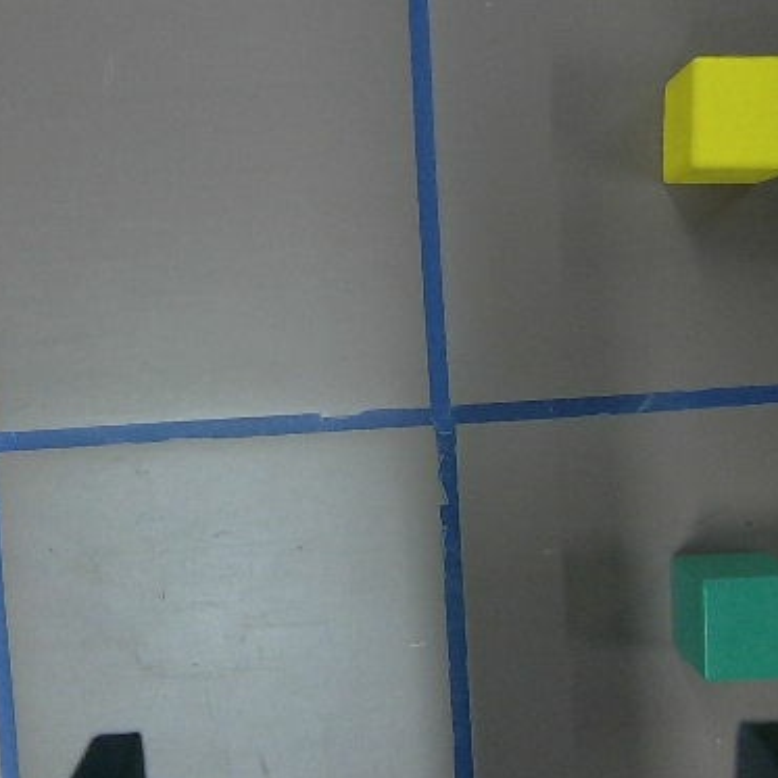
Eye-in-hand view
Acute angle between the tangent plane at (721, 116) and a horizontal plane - 2 deg
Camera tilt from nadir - 6 deg
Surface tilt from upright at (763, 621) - 85 deg
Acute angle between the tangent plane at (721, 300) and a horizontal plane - 0 deg
